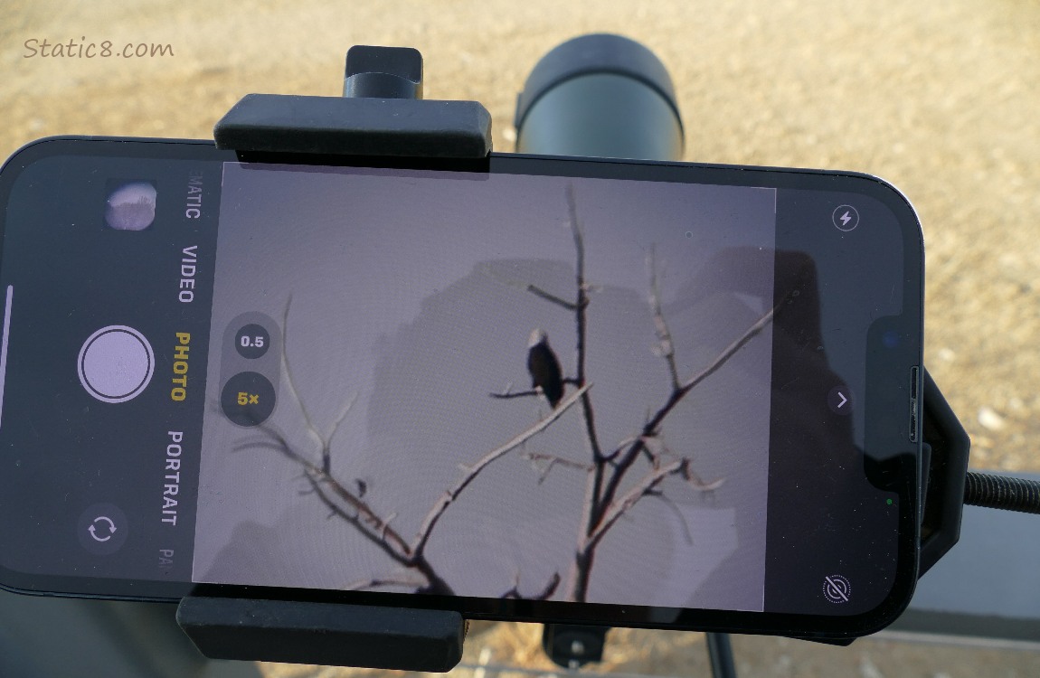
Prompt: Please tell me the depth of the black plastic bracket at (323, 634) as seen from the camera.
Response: That's 6.5 in.

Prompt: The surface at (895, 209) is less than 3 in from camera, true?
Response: No

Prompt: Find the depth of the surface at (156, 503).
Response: It's 6.8 in away.

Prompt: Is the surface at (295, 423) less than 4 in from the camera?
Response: No

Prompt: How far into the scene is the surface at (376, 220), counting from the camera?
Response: Estimated at 6.9 in.

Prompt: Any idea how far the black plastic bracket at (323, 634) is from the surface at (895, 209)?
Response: 4.6 in or so.

